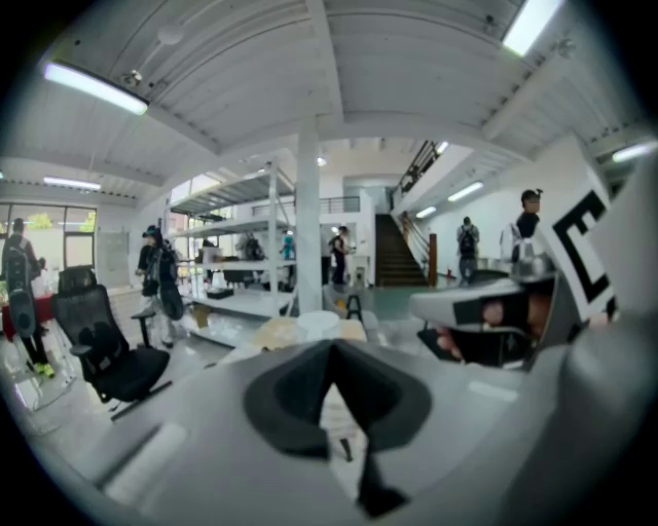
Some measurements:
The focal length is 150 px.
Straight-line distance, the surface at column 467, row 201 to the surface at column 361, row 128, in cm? 357 cm
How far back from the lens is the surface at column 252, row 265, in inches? 50 in
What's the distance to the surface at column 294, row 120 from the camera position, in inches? 61 in
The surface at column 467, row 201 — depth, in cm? 313 cm
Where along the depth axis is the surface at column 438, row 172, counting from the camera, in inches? 106 in
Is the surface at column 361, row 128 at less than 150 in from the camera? Yep
